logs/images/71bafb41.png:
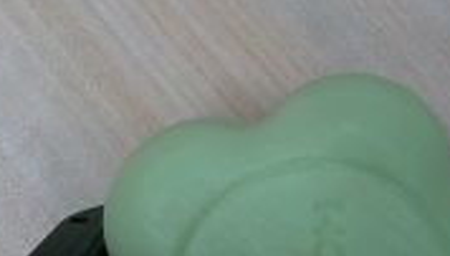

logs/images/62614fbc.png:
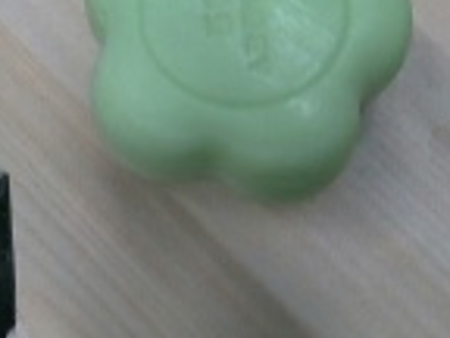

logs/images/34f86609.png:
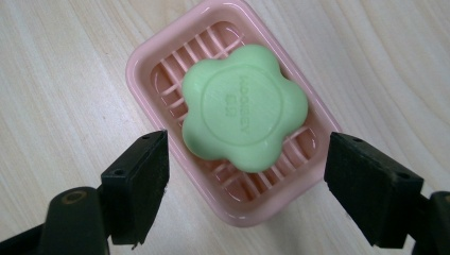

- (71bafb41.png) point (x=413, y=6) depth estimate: 11 cm.
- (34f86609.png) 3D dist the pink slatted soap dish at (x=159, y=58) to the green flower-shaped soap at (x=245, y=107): 6 cm.
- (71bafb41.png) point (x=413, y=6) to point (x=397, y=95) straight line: 4 cm.
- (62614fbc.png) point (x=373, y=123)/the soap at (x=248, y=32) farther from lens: Point (x=373, y=123).
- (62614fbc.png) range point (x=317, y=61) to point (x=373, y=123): 4 cm.
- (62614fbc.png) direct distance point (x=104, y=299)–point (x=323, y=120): 6 cm.
